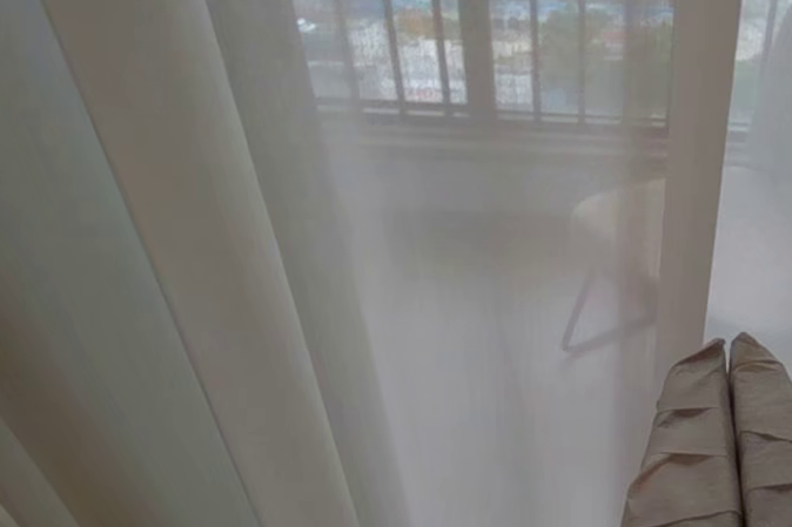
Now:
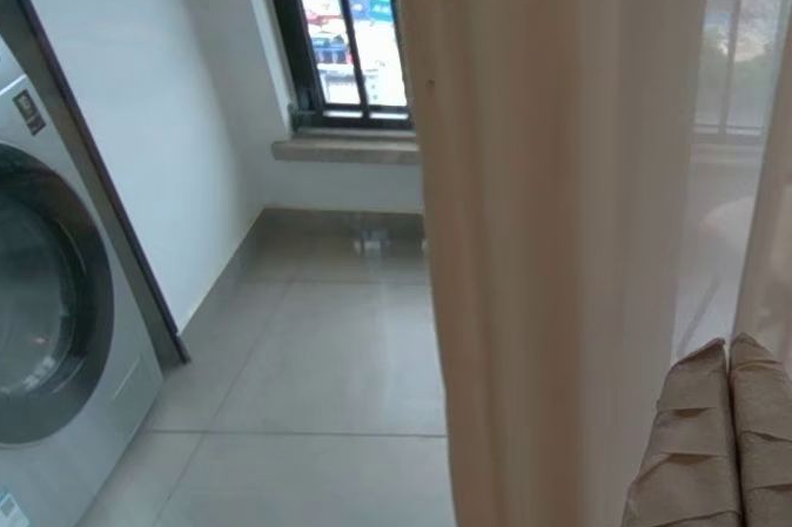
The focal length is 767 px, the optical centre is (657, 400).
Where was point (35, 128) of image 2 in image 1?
out of view
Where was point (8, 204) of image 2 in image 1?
out of view
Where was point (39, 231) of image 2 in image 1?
out of view
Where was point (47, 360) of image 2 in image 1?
out of view
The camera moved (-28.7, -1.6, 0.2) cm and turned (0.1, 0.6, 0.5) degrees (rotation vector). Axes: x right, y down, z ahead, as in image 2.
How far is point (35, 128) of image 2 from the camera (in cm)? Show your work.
In image 1: out of view, so can't triangulate
Estimated depth ≈ 120.4 cm
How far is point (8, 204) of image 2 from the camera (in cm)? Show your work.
In image 1: out of view, so can't triangulate
Estimated depth ≈ 114.0 cm
